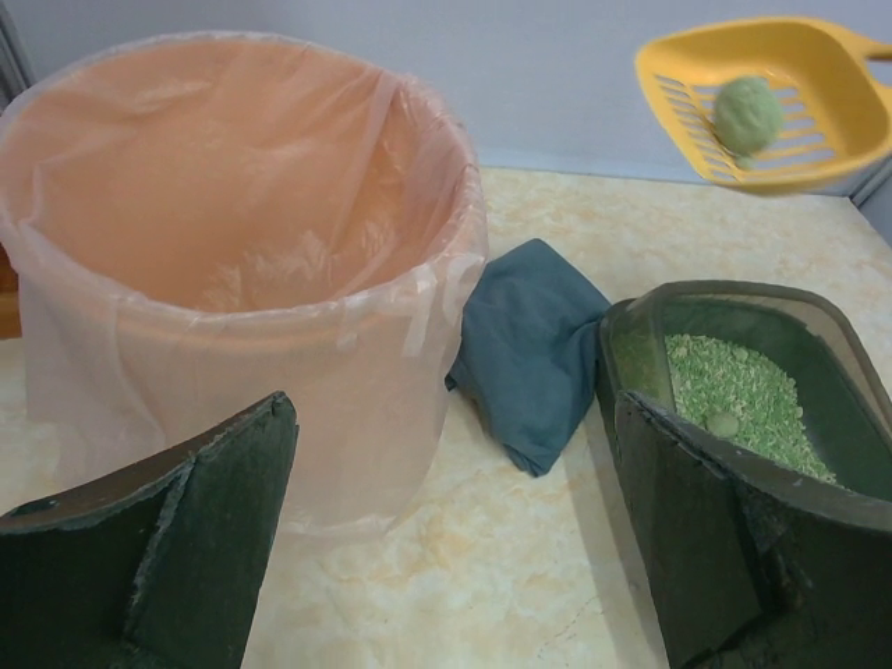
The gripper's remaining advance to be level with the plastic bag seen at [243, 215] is 24.8 cm.
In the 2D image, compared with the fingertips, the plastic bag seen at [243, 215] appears higher.
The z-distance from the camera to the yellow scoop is 27.9 cm.
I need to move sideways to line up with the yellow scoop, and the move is 18.4 cm right.
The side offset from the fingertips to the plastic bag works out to 16.1 cm left.
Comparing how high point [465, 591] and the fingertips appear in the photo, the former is lower.
